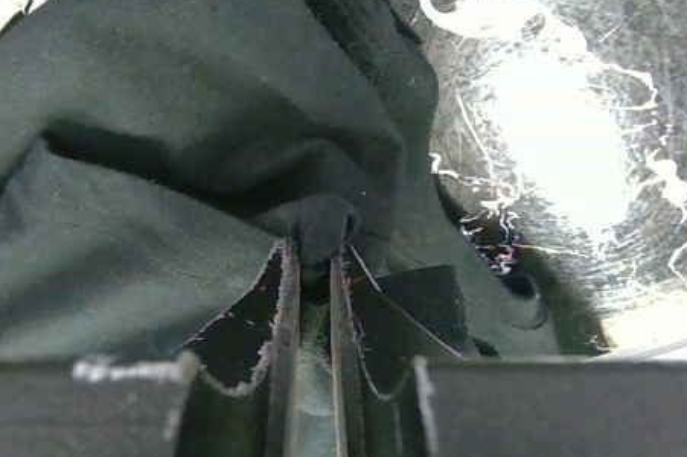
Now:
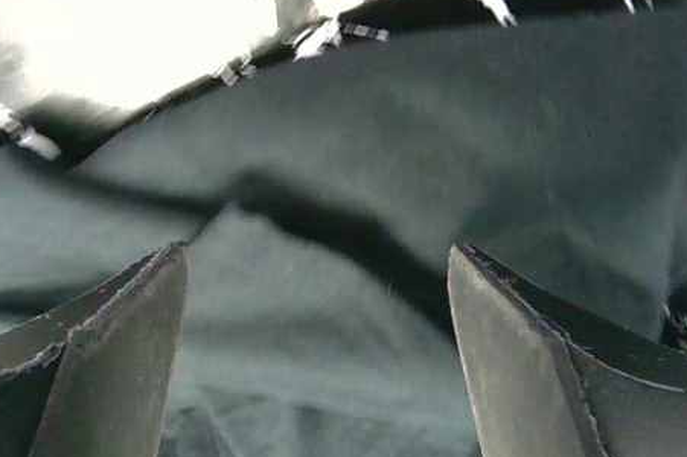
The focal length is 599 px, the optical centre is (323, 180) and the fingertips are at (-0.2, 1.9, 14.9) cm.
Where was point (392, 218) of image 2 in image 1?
[160, 141]
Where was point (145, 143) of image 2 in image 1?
out of view
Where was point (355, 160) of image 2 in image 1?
[102, 91]
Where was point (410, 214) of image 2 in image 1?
[172, 132]
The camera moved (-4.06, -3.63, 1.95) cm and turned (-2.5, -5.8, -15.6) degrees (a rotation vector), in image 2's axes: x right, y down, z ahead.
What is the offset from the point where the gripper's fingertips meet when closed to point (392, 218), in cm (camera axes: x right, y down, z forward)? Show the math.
Match in image 1: (160, 141)
Lens distortion: small
With the camera's turn undone = (160, 141) rotated by (2.5, 5.8, 15.6) degrees = (242, 82)
Parallax in x = 242 − 392 = -150 px
Pixels from centre = 242 − 323 = -81 px
Depth = (focal length × move right − pixels from centre × move ahead) ÷ parallax = (599 × (-4.06) − (-81) × 1.95) ÷ (-150) = (-2431.94 − (-157.95)) ÷ (-150) = -2273.99 ÷ (-150) = 15.2 cm
Right of the camera = (x − centre x) × depth ÷ focal length = (392 − 323) × 15.2 ÷ 599 = 1.8 cm
Down from the camera = (y − centre y) × depth ÷ focal length = (218 − 180) × 15.2 ÷ 599 = 1.0 cm
Offset = (right, down, depth) − fingertips = (1.8, 1.0, 15.2) − (-0.2, 1.9, 14.9) = (2.0, -0.9, 0.3) cm
Between the fingers? maybe
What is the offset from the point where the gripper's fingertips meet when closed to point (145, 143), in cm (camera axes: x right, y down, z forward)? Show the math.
Match in image 1: out of view, so can't triangulate
Depth ≈ 16.9 cm
Right of the camera = (x − centre x) × depth ÷ focal length = (145 − 323) × 16.9 ÷ 599 = -5.0 cm
Down from the camera = (y − centre y) × depth ÷ focal length = (143 − 180) × 16.9 ÷ 599 = -1.0 cm
Offset = (right, down, depth) − fingertips = (-5.0, -1.0, 16.9) − (-0.2, 1.9, 14.9) = (-4.8, -2.9, 2.0) cm
Between the fingers? no
